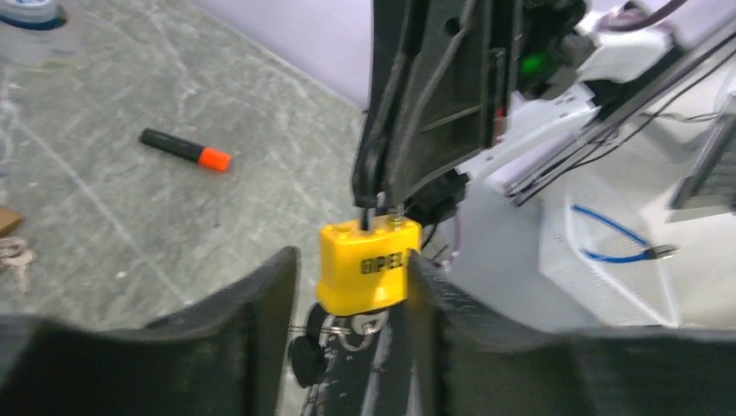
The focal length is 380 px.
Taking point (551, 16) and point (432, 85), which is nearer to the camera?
point (432, 85)

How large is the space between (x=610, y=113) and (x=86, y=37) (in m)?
0.71

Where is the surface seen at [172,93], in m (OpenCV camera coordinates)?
(-0.277, -0.167, 0.529)

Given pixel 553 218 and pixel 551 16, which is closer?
pixel 551 16

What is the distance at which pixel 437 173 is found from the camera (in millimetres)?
177

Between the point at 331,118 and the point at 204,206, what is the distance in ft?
1.00

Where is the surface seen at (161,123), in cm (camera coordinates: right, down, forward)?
(-27.1, -11.5, 49.2)

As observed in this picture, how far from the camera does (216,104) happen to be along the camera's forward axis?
56.0 centimetres

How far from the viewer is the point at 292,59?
752mm

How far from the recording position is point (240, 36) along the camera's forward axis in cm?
68.3

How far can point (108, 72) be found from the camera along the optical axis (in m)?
0.50

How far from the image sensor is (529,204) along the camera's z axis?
2.782 feet

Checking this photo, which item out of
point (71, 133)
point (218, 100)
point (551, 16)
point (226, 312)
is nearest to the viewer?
point (226, 312)

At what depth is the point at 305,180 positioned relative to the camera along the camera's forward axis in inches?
22.07

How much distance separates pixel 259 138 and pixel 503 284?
0.47 meters

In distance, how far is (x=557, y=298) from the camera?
0.70 meters

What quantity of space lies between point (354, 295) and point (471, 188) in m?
0.65
